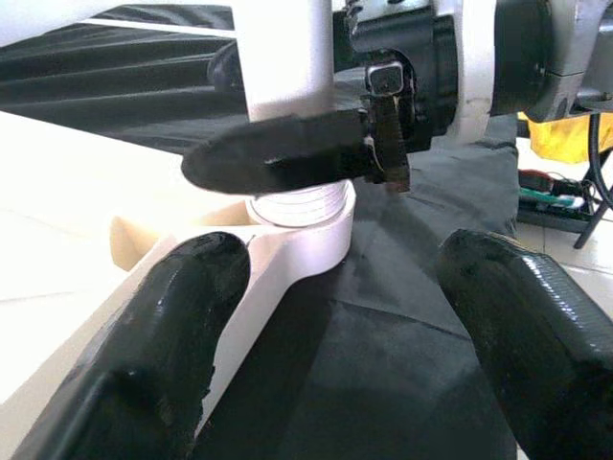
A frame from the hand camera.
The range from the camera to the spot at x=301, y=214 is 7.1 inches.
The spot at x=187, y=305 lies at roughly 2.8 inches from the camera.
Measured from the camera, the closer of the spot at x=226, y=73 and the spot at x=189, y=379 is the spot at x=189, y=379.
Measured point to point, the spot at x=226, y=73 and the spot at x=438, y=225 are 6.0 inches apart.
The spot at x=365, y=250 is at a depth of 9.1 inches.
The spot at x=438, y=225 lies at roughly 9.6 inches from the camera.
